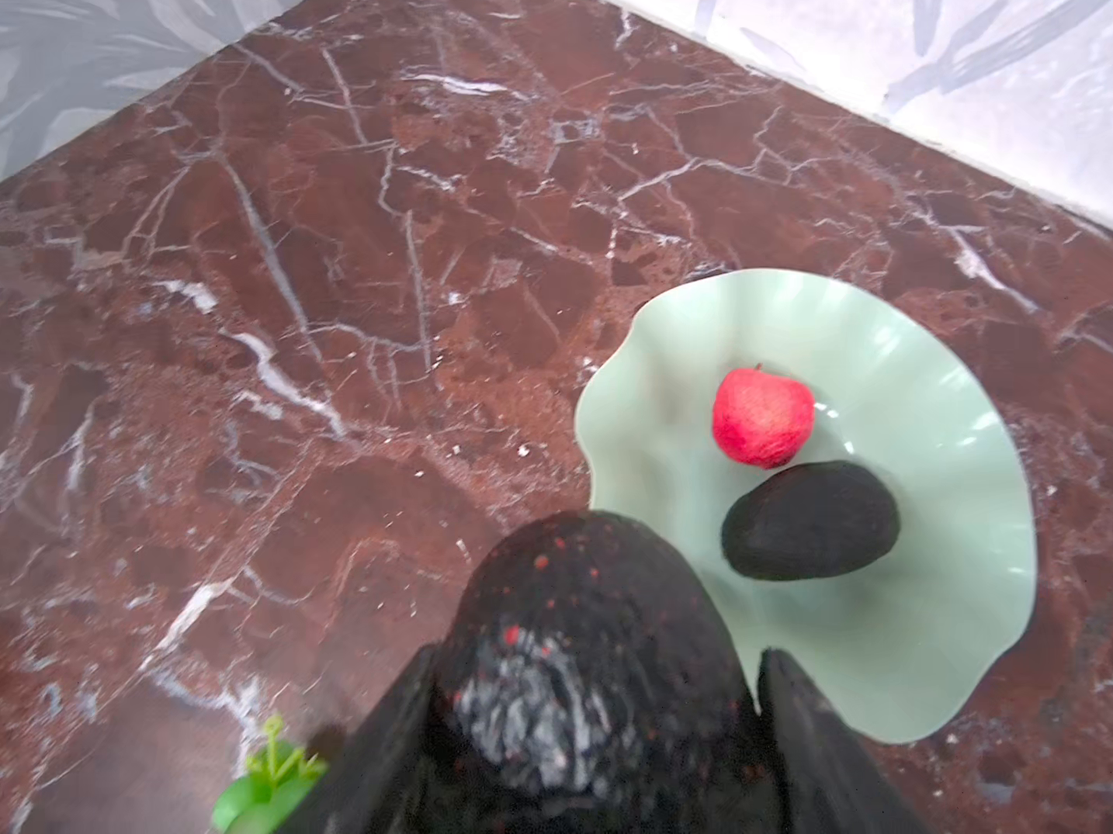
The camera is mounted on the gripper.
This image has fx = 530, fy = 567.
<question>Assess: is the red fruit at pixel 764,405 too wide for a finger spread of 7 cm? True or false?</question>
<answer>False</answer>
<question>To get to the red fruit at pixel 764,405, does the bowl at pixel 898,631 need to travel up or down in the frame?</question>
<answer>up</answer>
